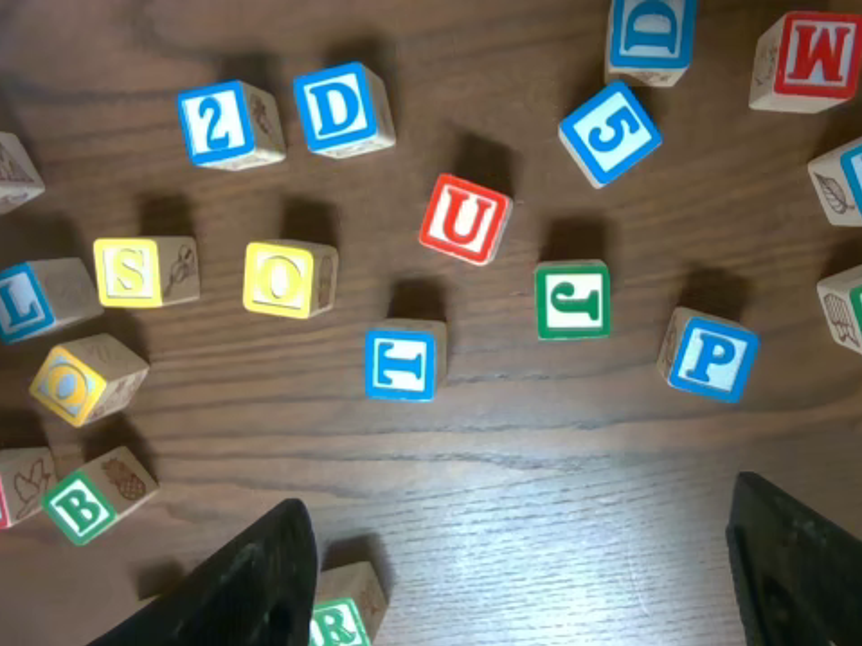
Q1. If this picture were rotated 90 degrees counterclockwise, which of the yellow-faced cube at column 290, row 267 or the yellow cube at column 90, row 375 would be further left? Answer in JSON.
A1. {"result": "the yellow-faced cube"}

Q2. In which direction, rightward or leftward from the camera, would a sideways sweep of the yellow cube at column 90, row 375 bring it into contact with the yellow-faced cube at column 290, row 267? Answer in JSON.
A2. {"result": "rightward"}

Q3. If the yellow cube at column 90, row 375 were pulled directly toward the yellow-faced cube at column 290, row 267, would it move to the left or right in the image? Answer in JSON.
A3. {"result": "right"}

